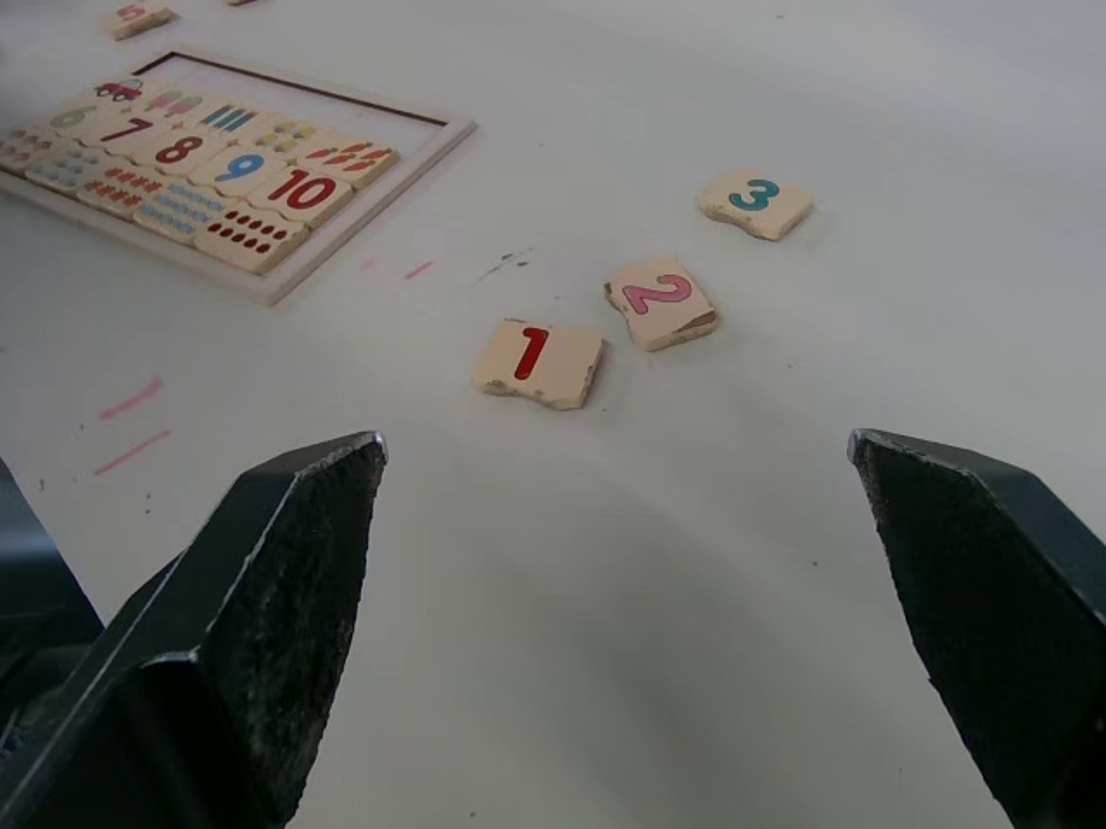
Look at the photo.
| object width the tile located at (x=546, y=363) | 3.4 cm. |
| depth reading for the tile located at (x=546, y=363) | 20.7 cm. |
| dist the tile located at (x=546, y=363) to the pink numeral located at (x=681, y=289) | 5.4 cm. |
